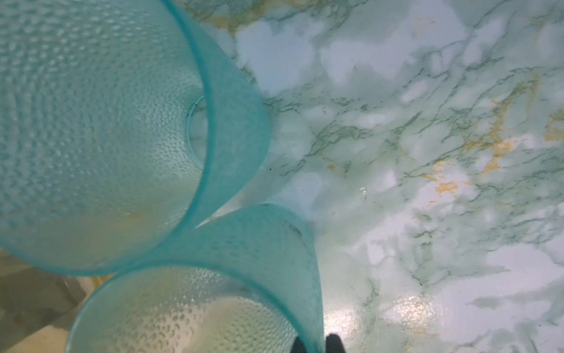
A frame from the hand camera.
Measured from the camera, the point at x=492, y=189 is 169 mm away.
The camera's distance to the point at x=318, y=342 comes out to 85 mm.
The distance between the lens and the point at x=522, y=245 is 170 mm.
